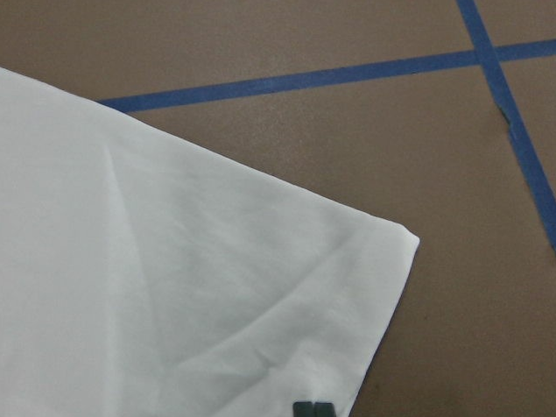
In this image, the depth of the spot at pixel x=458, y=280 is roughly 0.174 m.
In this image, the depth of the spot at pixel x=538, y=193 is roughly 0.187 m.
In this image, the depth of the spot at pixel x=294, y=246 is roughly 0.181 m.
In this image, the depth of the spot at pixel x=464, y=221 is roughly 0.184 m.
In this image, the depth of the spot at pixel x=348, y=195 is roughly 0.190 m.
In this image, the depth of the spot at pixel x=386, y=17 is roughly 0.228 m.
